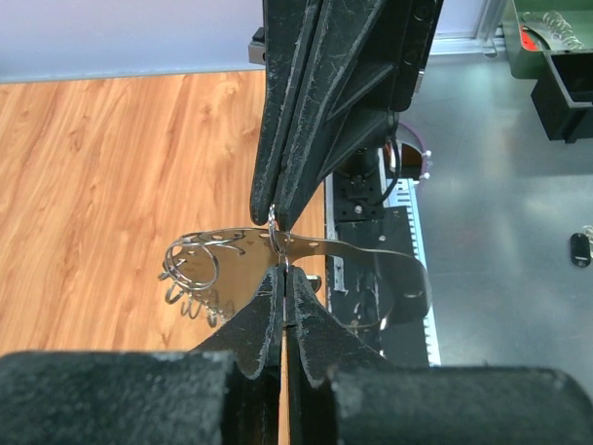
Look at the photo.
Prompt: How far does the spot at pixel column 221, row 141 lie from the point of view of this shot? Give it in m. Use a full sentence.
Response: The camera depth at the spot at pixel column 221, row 141 is 0.70 m.

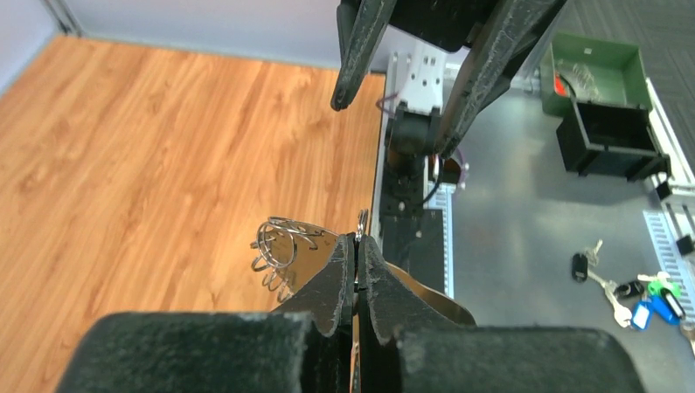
Prompt: How far does the spot at pixel column 107, row 125 lie from the point of view of this shot? Give it in m. Use a full sentence.
Response: The camera depth at the spot at pixel column 107, row 125 is 0.69 m.

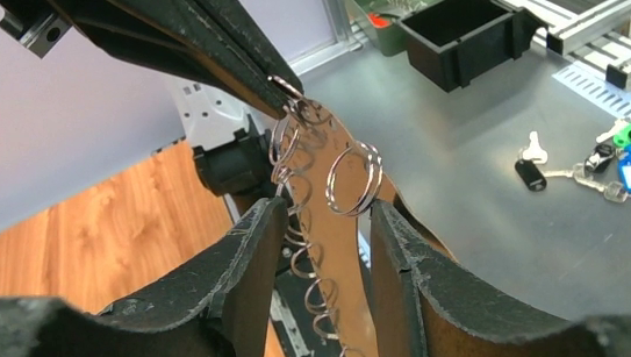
Prompt: How far does the spot at pixel column 444, row 201 lie from the point of view of this shot? Give it in m. Use a full sentence.
Response: The camera depth at the spot at pixel column 444, row 201 is 0.58 m.

